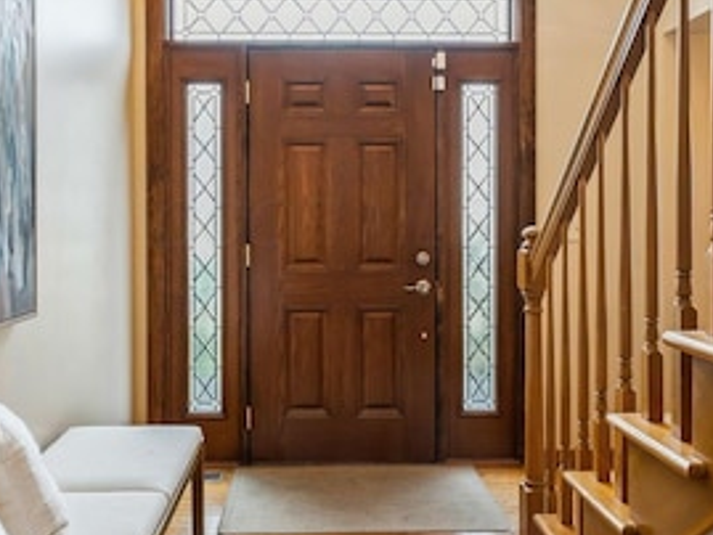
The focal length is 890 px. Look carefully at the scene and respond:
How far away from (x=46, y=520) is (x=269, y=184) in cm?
269

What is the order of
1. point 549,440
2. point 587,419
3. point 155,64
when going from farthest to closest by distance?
point 155,64 > point 549,440 > point 587,419

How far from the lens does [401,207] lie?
443 cm

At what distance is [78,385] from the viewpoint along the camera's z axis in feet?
10.8

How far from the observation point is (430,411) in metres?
4.52

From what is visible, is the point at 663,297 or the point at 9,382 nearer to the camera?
the point at 9,382

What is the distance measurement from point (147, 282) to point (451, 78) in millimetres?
1813

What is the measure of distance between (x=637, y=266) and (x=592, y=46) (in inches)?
44.1

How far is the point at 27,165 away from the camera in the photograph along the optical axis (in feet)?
8.53

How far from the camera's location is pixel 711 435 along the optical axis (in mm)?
1550

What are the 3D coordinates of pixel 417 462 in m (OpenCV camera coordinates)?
(0.30, 0.96, 4.50)

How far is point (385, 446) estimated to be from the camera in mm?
4513

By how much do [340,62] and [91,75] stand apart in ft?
4.35

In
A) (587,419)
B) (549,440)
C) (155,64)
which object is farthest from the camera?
(155,64)

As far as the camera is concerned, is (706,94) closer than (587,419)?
No

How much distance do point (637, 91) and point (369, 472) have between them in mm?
2192

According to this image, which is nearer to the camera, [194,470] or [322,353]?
[194,470]

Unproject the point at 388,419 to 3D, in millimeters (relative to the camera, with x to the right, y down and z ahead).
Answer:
(153, 754, 4511)

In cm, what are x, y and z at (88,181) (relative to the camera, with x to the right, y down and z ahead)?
(-105, -34, 346)

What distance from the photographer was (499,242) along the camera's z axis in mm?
4479

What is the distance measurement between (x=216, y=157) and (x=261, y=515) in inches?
68.4

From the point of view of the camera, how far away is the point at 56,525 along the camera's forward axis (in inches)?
75.0

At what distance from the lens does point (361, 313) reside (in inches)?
176
